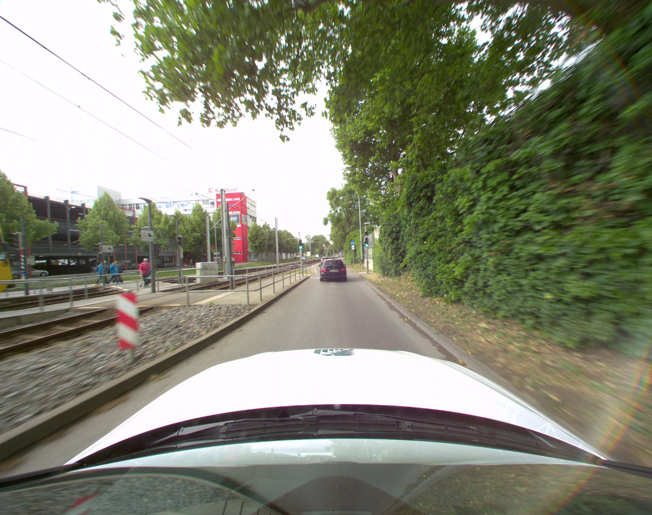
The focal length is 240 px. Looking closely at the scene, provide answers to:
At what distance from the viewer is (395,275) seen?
13.2 m

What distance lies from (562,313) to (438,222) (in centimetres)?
294

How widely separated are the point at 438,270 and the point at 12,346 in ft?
30.4

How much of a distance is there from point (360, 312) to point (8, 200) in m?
36.1

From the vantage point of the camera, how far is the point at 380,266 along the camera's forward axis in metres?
14.6

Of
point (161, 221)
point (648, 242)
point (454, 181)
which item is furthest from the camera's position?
point (161, 221)

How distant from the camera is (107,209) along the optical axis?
33.1 meters

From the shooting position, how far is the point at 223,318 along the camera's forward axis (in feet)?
18.9

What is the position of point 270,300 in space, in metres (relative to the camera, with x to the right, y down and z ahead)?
(-2.05, 1.48, 8.26)

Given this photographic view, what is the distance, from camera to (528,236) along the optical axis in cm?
342

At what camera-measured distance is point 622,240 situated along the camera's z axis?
2.49 metres

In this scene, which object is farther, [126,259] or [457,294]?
[126,259]

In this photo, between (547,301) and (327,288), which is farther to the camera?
(327,288)

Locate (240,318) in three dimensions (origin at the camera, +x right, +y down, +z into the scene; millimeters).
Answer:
(-2130, 1462, 5764)

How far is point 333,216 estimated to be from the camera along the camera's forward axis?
151 ft

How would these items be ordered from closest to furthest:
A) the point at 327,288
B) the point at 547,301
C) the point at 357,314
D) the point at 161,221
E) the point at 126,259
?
the point at 547,301
the point at 357,314
the point at 327,288
the point at 161,221
the point at 126,259

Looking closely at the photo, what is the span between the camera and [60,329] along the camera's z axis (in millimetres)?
6071

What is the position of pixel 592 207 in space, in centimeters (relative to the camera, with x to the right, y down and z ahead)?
(285, -52, 266)

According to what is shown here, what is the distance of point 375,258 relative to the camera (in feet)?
53.1

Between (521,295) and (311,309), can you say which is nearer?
(521,295)

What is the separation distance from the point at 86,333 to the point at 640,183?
9.21 metres

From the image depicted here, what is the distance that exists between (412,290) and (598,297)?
6398mm

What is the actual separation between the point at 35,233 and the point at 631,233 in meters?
37.6
